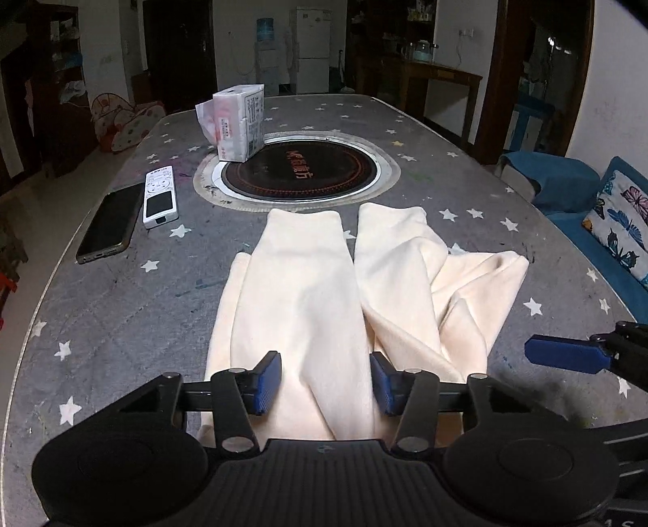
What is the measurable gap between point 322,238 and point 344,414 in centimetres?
17.8

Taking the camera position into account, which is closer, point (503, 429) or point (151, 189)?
point (503, 429)

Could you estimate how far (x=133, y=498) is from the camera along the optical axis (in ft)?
0.12

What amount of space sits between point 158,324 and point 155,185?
0.816 feet

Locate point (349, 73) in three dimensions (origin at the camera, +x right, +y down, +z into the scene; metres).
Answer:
(0.346, -3.132, 3.639)

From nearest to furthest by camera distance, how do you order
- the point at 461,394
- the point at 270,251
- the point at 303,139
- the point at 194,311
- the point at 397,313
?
the point at 461,394
the point at 397,313
the point at 194,311
the point at 270,251
the point at 303,139

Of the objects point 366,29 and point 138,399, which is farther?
point 366,29

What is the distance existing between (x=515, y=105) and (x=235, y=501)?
3.17 metres

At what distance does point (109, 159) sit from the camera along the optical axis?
90.64 inches

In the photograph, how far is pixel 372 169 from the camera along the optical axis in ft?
1.40

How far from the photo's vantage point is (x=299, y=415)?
0.15 metres

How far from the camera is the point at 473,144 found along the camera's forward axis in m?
2.15

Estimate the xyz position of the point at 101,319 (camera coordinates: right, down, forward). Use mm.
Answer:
(-205, 31, 218)

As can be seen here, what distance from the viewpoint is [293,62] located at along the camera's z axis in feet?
11.34

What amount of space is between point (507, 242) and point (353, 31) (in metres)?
4.80

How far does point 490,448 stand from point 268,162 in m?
0.47

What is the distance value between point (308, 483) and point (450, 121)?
300.2 centimetres

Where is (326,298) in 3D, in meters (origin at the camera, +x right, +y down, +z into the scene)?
(0.001, 0.009, 0.207)

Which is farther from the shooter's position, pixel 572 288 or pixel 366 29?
pixel 366 29

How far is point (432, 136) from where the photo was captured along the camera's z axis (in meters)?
0.58

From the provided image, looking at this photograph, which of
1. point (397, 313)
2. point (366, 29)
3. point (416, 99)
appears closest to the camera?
point (397, 313)

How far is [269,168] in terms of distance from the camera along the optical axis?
0.43 meters

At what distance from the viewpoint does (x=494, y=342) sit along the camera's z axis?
200 mm
